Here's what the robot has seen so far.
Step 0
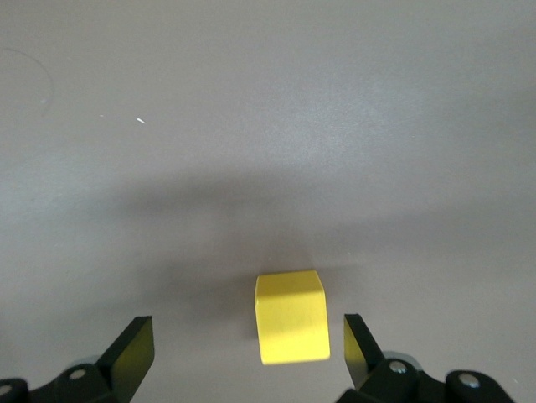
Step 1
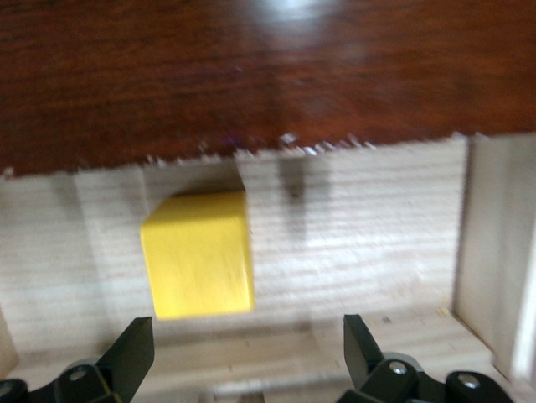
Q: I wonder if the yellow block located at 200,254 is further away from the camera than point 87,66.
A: yes
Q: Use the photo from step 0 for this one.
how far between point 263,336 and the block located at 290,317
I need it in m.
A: 0.024m
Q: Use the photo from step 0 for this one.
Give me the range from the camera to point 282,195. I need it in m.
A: 0.261m
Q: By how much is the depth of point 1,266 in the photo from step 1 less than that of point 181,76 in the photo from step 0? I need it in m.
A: 0.049m
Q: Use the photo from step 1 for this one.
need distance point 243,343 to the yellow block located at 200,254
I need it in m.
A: 0.098m
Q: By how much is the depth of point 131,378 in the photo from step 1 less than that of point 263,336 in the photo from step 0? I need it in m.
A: 0.106m
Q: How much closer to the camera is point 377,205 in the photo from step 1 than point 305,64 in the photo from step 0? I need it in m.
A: 0.042m
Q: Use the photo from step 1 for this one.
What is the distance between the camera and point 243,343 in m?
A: 0.218m
